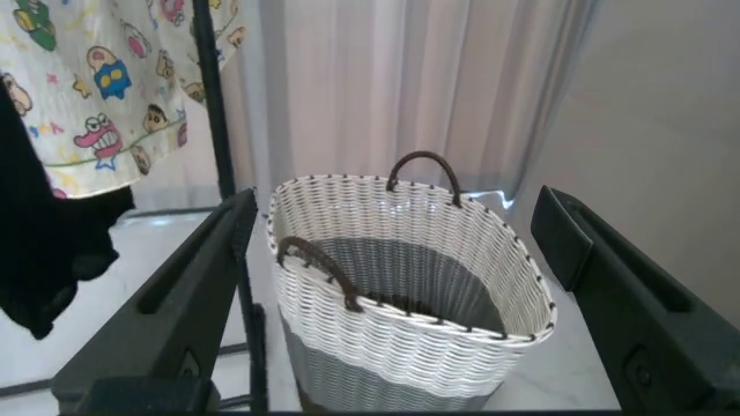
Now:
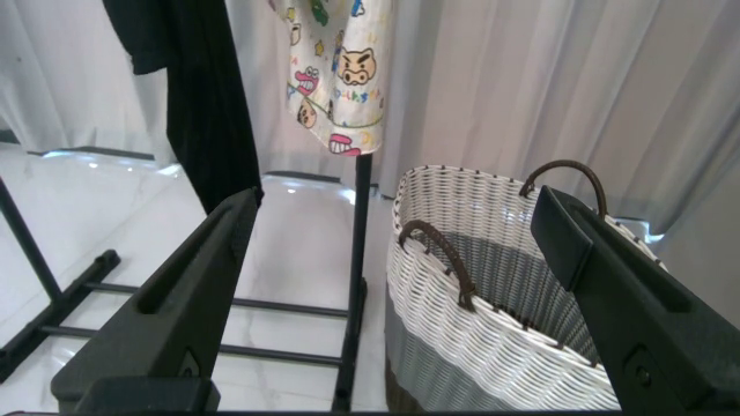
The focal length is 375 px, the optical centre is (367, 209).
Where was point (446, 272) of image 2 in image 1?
[329, 280]
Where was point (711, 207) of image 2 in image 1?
[541, 169]
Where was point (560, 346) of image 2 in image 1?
[440, 321]
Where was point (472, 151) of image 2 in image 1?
[342, 155]
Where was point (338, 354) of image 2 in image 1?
[246, 391]
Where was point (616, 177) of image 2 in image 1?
[470, 156]
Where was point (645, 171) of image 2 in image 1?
[490, 147]
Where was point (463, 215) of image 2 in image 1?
[340, 219]
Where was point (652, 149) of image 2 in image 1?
[491, 128]
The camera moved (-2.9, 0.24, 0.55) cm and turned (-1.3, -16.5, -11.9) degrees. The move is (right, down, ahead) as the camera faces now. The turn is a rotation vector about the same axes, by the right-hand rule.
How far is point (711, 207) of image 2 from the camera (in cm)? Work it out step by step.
In image 1: (541, 169)
Lens distortion: small
With the camera's turn undone = (541, 169) rotated by (1.3, 16.5, 11.9) degrees = (704, 208)
Shift in x = 704 − 711 = -7 px, too small to triangulate
Depth ≈ 105.9 cm
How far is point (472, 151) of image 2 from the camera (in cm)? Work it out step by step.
In image 1: (342, 155)
Lens distortion: small
With the camera's turn undone = (342, 155) rotated by (1.3, 16.5, 11.9) degrees = (464, 152)
Shift in x = 464 − 472 = -8 px, too small to triangulate
Depth ≈ 141.1 cm
